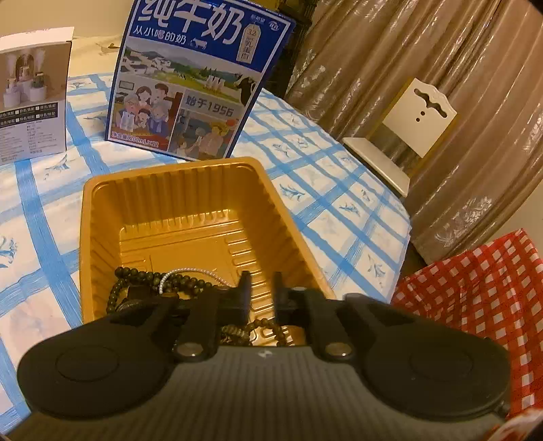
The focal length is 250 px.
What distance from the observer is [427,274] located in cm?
72.8

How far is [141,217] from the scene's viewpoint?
11.06 inches

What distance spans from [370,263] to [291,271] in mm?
250

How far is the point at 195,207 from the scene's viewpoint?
31.0 cm

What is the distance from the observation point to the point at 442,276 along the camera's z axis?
0.684 meters

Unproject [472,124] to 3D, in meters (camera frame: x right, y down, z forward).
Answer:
(1.215, -0.529, 1.033)

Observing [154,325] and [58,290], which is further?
[58,290]

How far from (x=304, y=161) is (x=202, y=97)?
333 millimetres

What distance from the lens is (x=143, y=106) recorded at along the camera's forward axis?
33.1cm

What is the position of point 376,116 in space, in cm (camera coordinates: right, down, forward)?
(70.7, -62.3, 140.2)

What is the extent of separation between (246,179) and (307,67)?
161.9cm

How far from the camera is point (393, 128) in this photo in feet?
4.212

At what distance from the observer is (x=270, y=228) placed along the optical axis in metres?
0.284

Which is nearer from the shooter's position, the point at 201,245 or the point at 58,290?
the point at 58,290

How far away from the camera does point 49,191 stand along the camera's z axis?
0.801 ft

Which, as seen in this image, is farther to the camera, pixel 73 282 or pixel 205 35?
pixel 205 35

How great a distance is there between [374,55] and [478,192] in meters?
1.067

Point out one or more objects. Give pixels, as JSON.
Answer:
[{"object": "dark beaded bracelet", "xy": [149, 276]}]
